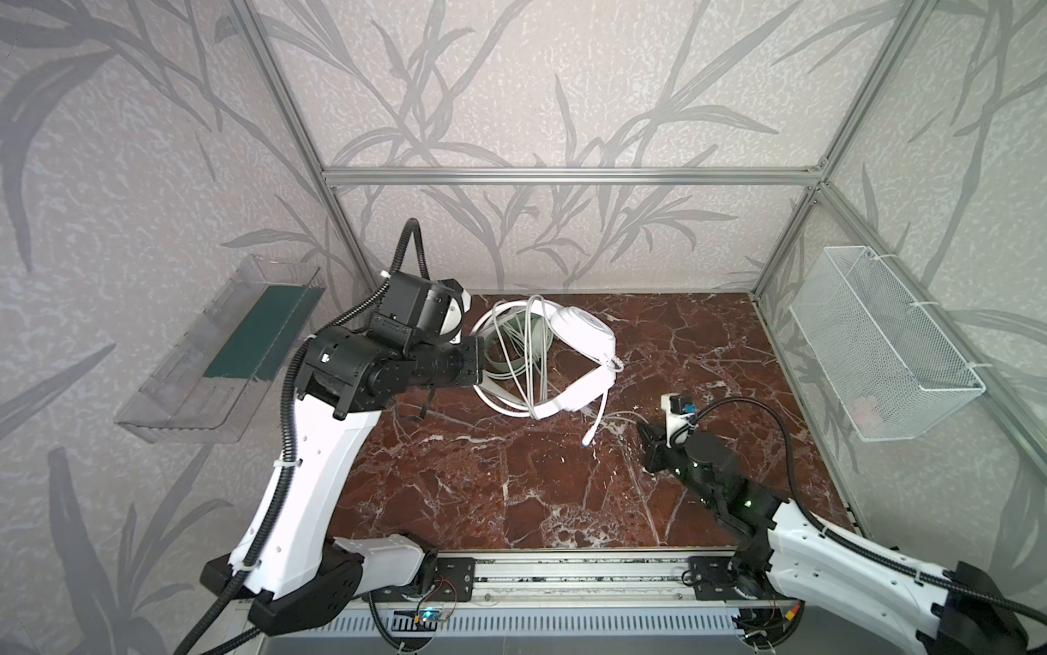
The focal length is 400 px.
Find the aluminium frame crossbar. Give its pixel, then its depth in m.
(782, 176), 0.965 m
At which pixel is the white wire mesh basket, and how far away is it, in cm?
(905, 388), 62.5 cm
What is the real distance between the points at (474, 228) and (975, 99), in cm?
100.6
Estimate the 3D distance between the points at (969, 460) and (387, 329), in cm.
91.3
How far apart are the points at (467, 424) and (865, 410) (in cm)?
81.9
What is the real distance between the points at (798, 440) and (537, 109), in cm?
95.8
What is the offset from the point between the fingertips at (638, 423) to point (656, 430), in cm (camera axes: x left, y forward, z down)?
-1.6, -7.2, -0.3
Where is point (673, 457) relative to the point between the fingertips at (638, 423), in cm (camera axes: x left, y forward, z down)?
-3.5, -11.2, 3.2
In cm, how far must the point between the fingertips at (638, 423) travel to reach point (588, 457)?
16.8
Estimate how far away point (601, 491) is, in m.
0.858
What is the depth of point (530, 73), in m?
0.817
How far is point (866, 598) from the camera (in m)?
0.526
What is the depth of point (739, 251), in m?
1.176
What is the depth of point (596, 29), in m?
0.759
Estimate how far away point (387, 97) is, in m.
0.846
